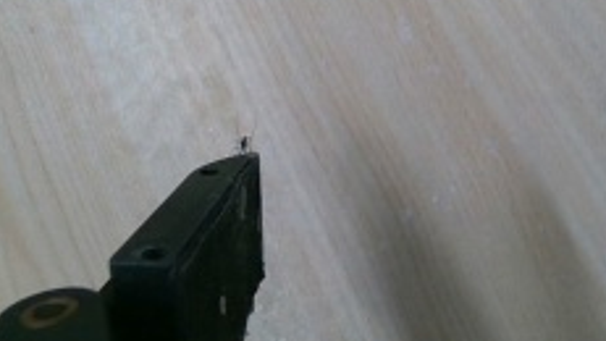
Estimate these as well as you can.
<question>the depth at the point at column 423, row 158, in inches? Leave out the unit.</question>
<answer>5.1</answer>
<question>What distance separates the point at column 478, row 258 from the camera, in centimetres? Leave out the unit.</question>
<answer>12.6</answer>
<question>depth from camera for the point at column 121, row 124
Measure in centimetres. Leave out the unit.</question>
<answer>14.8</answer>
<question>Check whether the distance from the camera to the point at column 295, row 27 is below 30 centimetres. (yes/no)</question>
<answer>yes</answer>
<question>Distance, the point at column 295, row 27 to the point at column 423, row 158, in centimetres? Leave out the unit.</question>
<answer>4.4</answer>
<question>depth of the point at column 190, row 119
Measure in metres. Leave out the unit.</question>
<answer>0.144</answer>
